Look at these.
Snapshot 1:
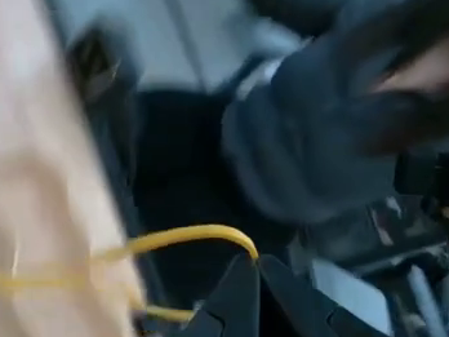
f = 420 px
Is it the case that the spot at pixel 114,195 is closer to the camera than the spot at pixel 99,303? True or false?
false
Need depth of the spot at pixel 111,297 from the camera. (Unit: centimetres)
26.6 centimetres from the camera.
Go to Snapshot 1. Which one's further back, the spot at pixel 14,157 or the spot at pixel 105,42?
It would be the spot at pixel 105,42.
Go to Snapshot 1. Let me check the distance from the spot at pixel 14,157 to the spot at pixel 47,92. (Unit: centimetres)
roughly 6.3 centimetres
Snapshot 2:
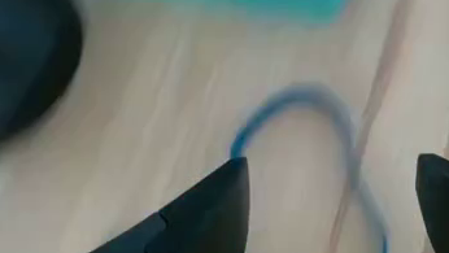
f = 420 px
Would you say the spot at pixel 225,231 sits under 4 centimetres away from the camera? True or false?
false
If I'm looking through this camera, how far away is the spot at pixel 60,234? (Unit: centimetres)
Looks like 25.2 centimetres.
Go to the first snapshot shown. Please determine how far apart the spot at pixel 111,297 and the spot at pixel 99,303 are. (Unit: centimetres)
I'd say 1.3 centimetres.
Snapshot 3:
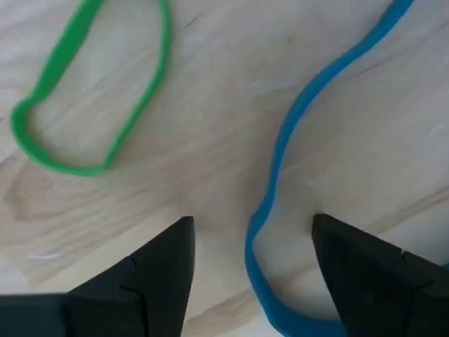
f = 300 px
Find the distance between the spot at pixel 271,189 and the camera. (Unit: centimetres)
10.6 centimetres or so.
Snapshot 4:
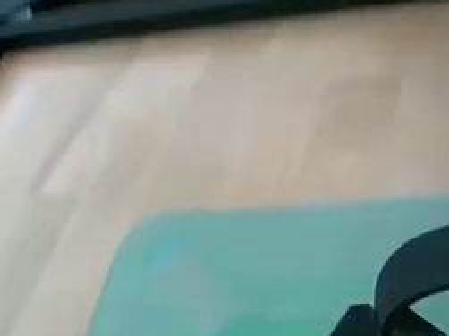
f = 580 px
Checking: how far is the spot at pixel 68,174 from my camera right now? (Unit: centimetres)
Maybe 37.7 centimetres.
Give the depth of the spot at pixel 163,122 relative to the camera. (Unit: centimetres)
I'd estimate 38.1 centimetres.
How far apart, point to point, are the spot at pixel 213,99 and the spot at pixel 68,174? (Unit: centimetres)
Close to 10.0 centimetres.
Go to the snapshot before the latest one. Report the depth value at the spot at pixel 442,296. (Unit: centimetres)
Depth: 5.2 centimetres.
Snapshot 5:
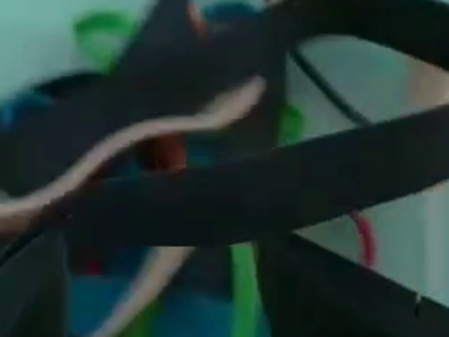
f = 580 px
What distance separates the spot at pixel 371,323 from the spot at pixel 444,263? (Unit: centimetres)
Straight line: 10.5 centimetres.
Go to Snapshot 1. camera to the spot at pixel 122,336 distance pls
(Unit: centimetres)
Roughly 26.3 centimetres from the viewpoint.
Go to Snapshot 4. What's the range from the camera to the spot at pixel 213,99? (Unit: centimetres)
Roughly 37.7 centimetres from the viewpoint.
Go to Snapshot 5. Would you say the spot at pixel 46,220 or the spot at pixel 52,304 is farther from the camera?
The spot at pixel 46,220 is the farther one.
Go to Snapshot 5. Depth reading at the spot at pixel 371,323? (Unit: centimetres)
Estimated at 7.4 centimetres.
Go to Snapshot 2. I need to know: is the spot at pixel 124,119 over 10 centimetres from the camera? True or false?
true
